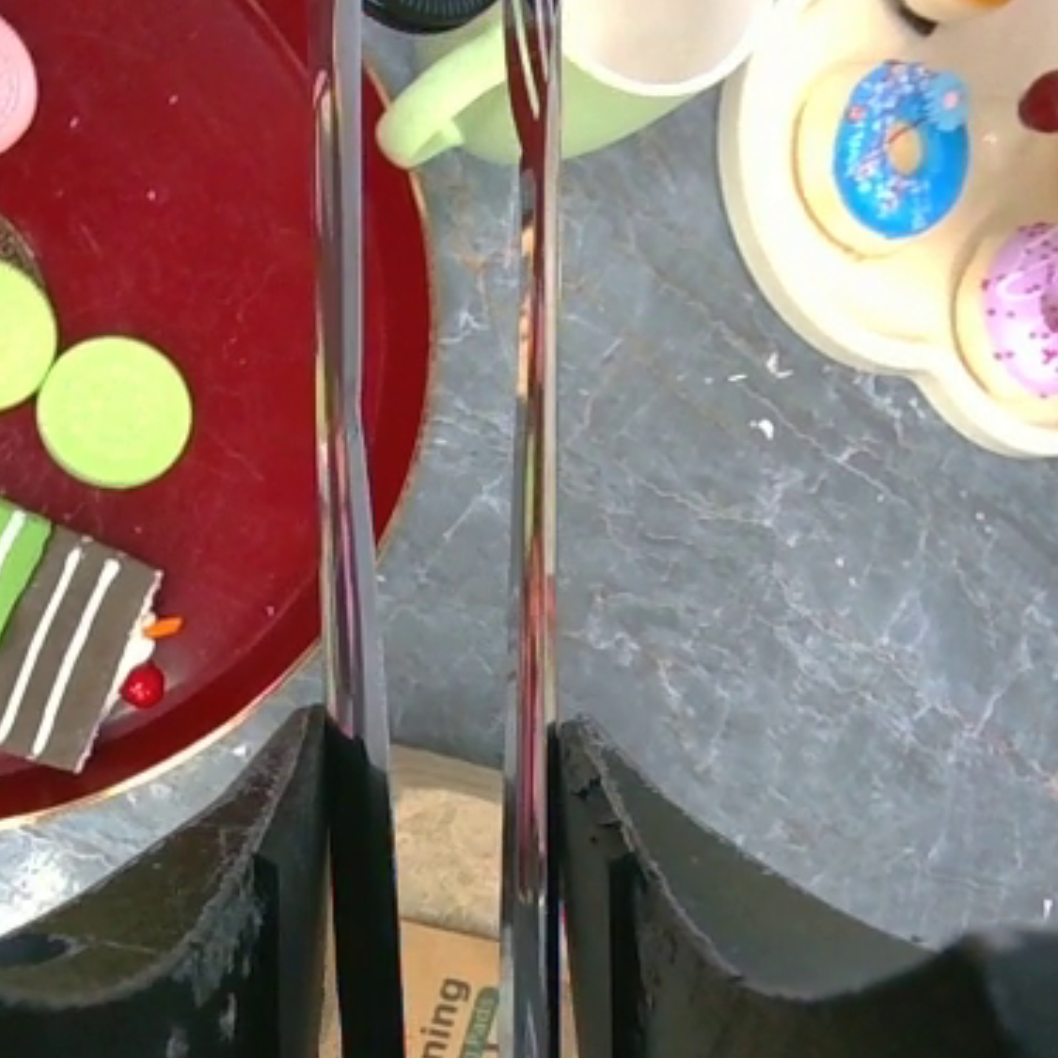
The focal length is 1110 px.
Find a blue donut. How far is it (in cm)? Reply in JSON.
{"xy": [912, 97], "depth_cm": 40.2}
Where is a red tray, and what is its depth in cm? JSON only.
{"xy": [156, 187], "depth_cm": 33.9}
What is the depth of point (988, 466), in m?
0.475
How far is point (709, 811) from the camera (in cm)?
43.4
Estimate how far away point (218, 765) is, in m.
0.359
